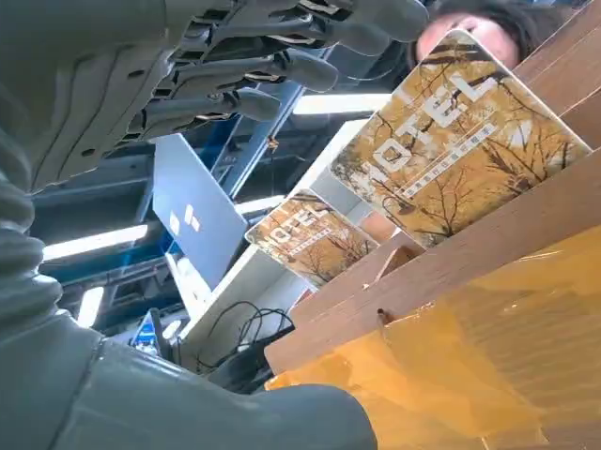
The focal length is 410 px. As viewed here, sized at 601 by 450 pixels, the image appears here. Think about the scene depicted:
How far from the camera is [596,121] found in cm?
9.5

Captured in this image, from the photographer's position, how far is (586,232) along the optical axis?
0.080 meters

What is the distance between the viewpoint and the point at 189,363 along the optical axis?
3.449 ft

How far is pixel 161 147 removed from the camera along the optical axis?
68.6cm
